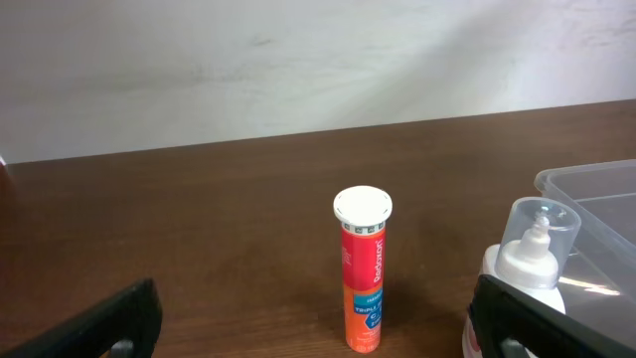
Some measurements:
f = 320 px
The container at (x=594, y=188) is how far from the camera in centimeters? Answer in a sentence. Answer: The image puts the container at (x=594, y=188) at a depth of 26.7 centimetres.
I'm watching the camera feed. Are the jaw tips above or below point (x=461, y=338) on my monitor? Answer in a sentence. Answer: In the picture, the jaw tips are above point (x=461, y=338).
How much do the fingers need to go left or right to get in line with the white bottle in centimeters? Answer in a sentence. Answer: With respect to the gripper tips, the lateral displacement of the white bottle is 12.0 centimetres to the right.
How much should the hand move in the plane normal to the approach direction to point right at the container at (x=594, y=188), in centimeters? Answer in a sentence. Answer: The alignment correction needed for the container at (x=594, y=188) in gripper coordinates is 23.1 centimetres to the right and 5.2 centimetres down.
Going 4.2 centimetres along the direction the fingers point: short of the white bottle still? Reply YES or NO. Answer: YES
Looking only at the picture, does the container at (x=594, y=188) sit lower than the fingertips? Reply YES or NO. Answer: NO.
